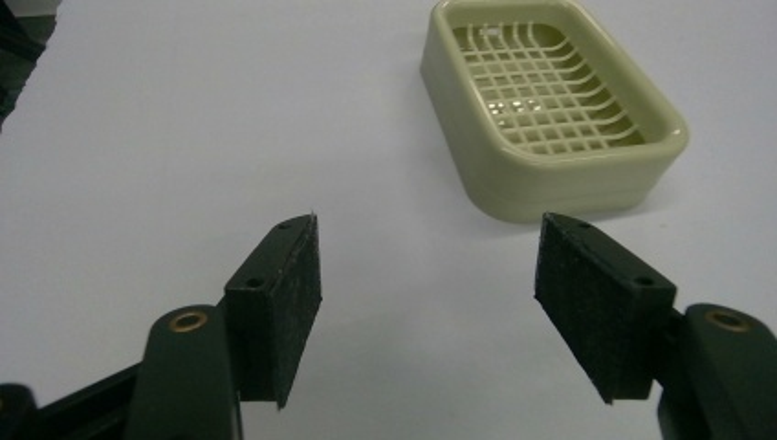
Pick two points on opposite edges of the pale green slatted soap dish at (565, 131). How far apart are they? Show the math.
True size ≈ 10.0 cm
Edge pixels: (437, 110), (675, 110)
Size in pixels = 675 − 437 = 238 px
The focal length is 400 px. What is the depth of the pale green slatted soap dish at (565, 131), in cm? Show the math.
Depth = focal length × true size ÷ size in pixels = 400 × 10.0 ÷ 238 = 16.8 cm
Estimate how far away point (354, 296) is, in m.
0.144
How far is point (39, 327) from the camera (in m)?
0.132
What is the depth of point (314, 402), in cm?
12.3
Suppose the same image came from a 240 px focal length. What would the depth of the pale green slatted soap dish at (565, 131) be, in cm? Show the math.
Depth = focal length × true size ÷ size in pixels = 240 × 10.0 ÷ 238 = 10.1 cm
